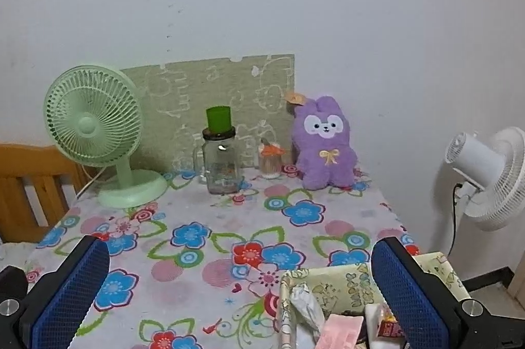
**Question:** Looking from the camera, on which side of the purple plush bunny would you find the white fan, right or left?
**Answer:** right

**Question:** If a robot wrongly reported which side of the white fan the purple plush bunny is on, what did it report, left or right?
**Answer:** right

